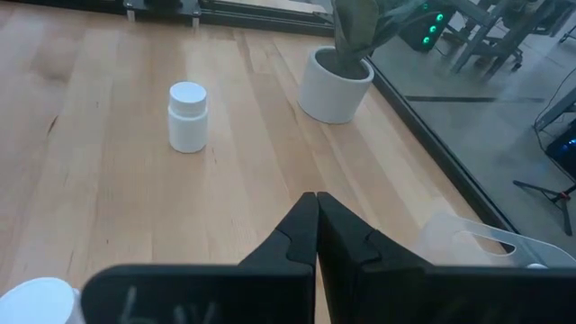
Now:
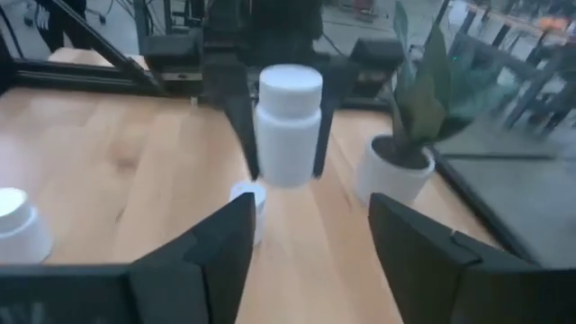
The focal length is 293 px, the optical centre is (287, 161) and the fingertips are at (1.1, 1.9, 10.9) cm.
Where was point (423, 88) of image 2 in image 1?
out of view
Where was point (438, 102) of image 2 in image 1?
[373, 0]
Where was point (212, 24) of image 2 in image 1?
out of view
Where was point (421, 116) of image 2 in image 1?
[357, 19]
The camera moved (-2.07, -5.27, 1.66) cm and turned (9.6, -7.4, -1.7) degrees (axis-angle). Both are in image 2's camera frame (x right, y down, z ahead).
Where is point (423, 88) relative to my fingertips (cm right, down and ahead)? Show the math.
Match in image 1: out of view, so can't triangulate
Depth ≈ 30.2 cm
Right of the camera ≈ 14.2 cm
Down from the camera ≈ -7.6 cm
Offset = (right, down, depth) - fingertips = (14.2, -7.6, 30.2) - (1.1, 1.9, 10.9) = (13.1, -9.5, 19.3) cm
Would the fingertips close on that exact spot? no
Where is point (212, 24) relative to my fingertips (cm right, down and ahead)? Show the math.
Match in image 1: out of view, so can't triangulate
Depth ≈ 19.2 cm
Right of the camera = (x - centre x) · depth / focal length = (212 - 287) · 19.2 / 293 = -4.9 cm
Down from the camera = (y - centre y) · depth / focal length = (24 - 161) · 19.2 / 293 = -9.0 cm
Offset = (right, down, depth) - fingertips = (-4.9, -9.0, 19.2) - (1.1, 1.9, 10.9) = (-6.0, -10.9, 8.3) cm
Would the fingertips close on that exact spot? no
